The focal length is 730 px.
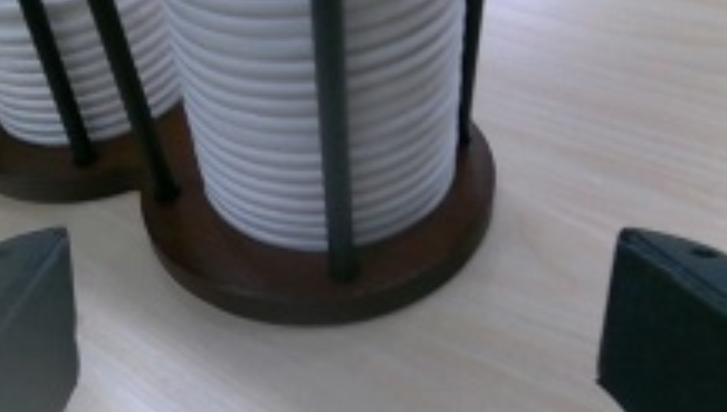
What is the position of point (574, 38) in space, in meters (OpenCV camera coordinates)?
(0.080, -0.064, 0.293)

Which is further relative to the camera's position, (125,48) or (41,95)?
(41,95)

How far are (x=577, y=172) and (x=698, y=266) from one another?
147 mm

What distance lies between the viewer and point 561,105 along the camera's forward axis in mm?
261

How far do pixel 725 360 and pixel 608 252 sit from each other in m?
0.131

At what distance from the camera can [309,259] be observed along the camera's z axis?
0.193 metres

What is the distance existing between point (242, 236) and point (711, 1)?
0.220m

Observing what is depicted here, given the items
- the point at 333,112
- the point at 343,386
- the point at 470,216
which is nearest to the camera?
the point at 333,112

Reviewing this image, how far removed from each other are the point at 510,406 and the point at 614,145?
10.7cm

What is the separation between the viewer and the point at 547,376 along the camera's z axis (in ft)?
0.580

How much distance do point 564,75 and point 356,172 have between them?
127 mm

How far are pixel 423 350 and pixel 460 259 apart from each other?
0.030 metres

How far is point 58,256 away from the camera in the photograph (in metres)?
0.089

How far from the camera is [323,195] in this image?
0.183 metres

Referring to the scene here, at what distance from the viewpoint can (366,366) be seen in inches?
7.10

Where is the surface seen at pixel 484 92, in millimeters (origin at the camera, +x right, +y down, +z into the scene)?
(42, -41, 270)

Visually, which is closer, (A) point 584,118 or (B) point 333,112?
(B) point 333,112

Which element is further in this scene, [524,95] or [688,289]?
[524,95]

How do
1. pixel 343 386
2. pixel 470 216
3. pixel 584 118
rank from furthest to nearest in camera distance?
pixel 584 118
pixel 470 216
pixel 343 386

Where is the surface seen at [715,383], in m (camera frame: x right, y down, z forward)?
(0.037, 0.019, 0.082)

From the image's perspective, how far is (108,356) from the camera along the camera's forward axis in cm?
18.5

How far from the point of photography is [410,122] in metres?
0.180

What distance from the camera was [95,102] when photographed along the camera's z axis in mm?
227
